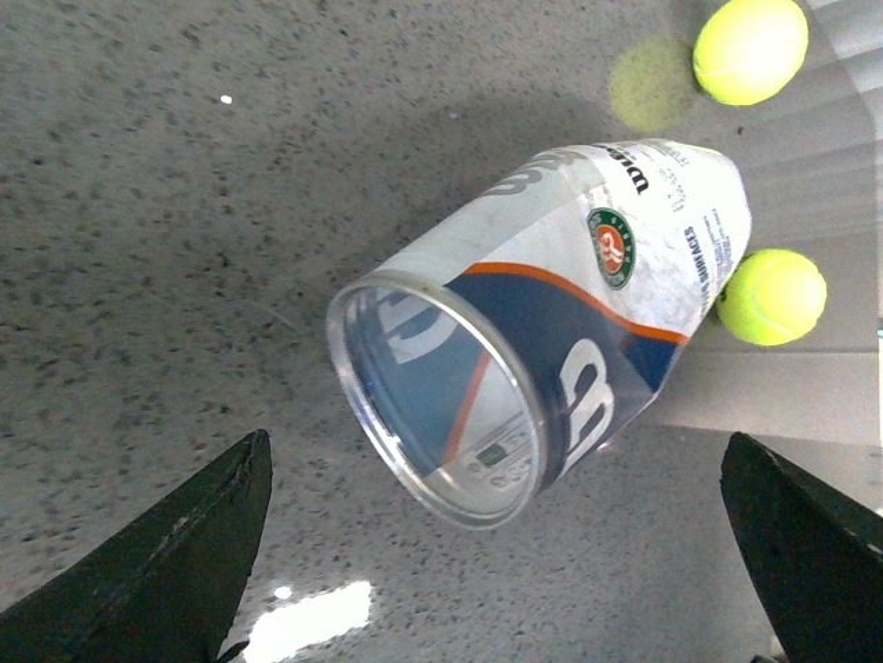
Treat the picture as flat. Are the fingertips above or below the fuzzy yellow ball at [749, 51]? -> below
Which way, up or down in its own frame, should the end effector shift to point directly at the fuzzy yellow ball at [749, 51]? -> up
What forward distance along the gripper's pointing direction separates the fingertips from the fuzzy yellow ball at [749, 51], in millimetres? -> 312 millimetres
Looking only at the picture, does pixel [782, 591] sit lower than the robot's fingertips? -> yes
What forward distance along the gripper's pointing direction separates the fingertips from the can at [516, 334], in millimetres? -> 32 millimetres
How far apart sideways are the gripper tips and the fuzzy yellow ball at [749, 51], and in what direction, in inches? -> right 7.4 inches
